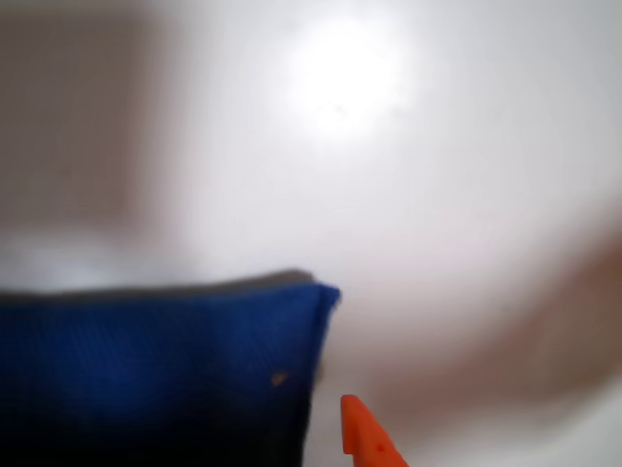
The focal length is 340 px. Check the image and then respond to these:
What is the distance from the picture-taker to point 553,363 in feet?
0.34

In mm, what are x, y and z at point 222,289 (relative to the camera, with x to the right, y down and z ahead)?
(-19, 11, 75)

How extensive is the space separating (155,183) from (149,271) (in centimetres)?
1.9

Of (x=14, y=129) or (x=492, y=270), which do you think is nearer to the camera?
(x=14, y=129)

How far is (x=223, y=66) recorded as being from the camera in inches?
2.29

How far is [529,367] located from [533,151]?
68 mm

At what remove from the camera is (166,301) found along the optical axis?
0.07 meters

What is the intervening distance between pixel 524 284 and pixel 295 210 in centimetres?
6.5

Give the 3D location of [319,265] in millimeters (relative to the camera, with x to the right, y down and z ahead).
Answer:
(2, 6, 76)

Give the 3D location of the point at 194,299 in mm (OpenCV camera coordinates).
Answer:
(-25, 13, 74)

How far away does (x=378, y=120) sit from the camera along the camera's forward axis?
0.07m

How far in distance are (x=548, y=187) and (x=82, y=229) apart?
0.10 metres

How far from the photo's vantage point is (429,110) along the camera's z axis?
0.07m

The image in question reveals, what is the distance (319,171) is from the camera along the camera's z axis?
2.68 inches

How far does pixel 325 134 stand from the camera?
65 mm

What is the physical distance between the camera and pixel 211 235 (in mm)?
69

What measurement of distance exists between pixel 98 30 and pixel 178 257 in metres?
0.04

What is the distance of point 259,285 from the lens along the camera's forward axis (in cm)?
7.6

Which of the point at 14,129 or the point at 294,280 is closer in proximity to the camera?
the point at 14,129

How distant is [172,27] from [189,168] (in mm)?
23
